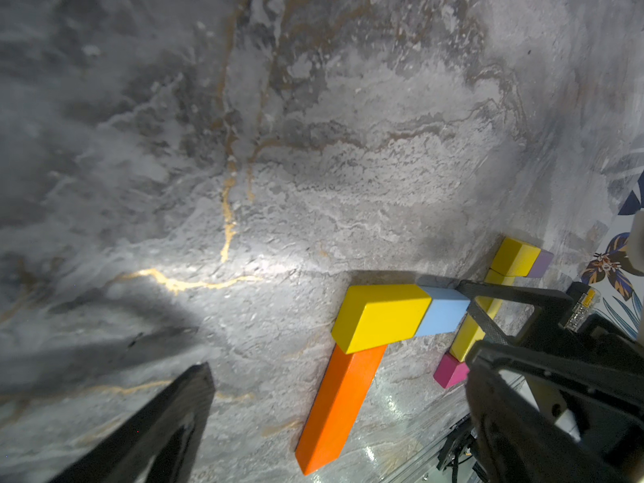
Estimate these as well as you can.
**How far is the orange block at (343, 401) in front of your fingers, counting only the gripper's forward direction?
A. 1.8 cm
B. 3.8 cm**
B

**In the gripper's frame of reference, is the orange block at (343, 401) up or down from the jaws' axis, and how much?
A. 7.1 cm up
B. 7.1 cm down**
B

